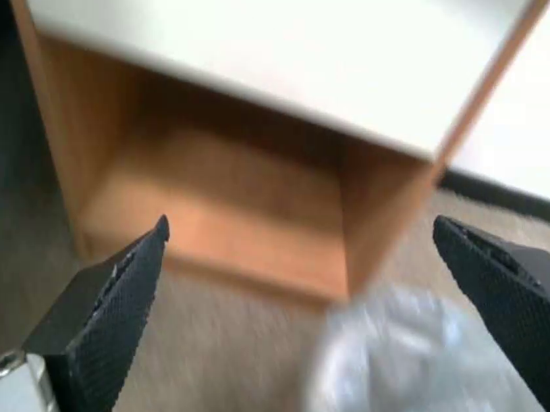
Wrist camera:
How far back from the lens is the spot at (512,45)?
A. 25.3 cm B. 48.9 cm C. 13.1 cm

A.

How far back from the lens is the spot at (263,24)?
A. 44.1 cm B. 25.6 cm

B.

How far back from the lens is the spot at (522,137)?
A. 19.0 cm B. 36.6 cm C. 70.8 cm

C.

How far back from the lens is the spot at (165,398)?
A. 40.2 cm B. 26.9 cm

A.

